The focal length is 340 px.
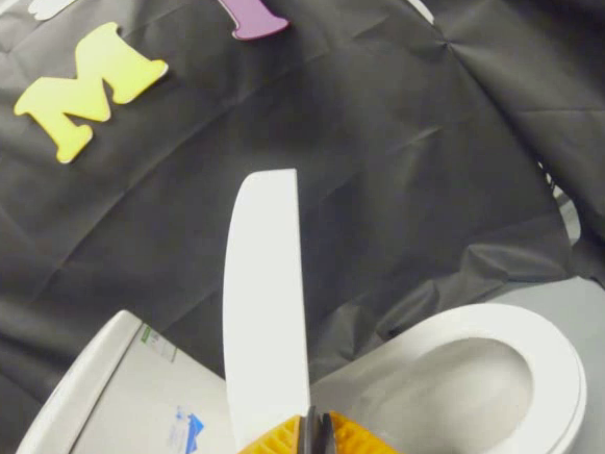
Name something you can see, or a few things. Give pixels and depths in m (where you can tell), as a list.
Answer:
- white tank (126, 415): 0.315 m
- white toilet lid (265, 302)
- open bowl (457, 406)
- white seat ring (551, 374)

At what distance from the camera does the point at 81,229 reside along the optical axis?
809 millimetres

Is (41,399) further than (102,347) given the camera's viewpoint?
Yes

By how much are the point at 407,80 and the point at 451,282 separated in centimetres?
73.5

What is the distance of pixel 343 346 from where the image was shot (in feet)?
3.558

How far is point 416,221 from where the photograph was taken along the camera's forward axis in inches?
38.16

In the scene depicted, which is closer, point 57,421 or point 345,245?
point 57,421

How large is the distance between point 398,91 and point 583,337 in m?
0.892

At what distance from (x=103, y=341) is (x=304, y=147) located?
72.2 centimetres

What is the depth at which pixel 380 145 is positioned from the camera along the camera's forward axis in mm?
911

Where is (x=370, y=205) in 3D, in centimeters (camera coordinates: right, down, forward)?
(19.4, -7.4, 96.0)

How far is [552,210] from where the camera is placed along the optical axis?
854 mm

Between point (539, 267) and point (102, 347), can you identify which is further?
point (539, 267)

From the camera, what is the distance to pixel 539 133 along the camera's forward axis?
0.625 meters

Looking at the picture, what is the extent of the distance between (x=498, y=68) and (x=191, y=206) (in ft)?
2.900

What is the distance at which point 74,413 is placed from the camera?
25.3 cm

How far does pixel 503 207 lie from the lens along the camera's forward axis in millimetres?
900

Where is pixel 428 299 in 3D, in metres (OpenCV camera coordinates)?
(0.414, 0.261, 1.020)
